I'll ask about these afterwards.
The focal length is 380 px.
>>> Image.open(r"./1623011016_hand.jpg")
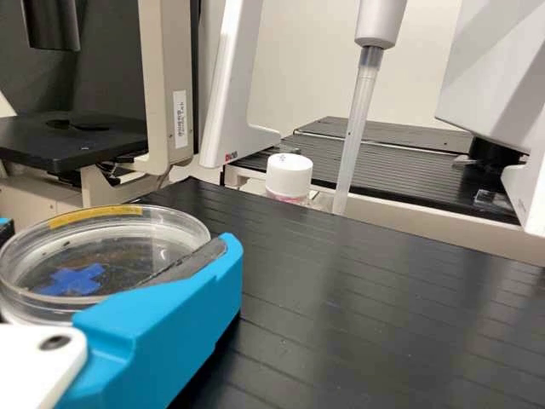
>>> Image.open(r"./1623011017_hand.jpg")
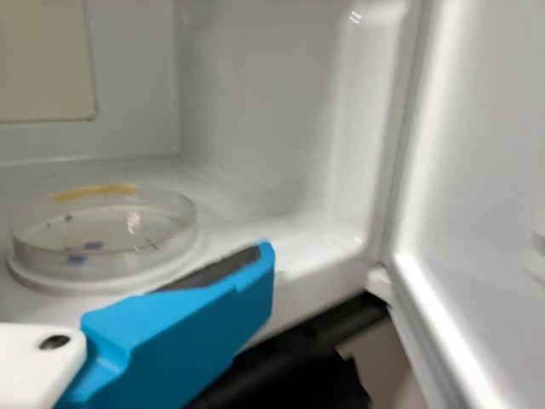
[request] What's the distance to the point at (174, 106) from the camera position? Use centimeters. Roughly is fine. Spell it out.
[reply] thirty-nine centimetres
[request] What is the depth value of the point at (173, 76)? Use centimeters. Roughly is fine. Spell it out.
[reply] thirty-nine centimetres
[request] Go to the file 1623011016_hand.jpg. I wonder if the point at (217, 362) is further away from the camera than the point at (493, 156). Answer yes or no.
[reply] no
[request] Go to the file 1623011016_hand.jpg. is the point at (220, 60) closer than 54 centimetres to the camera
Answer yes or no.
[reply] yes
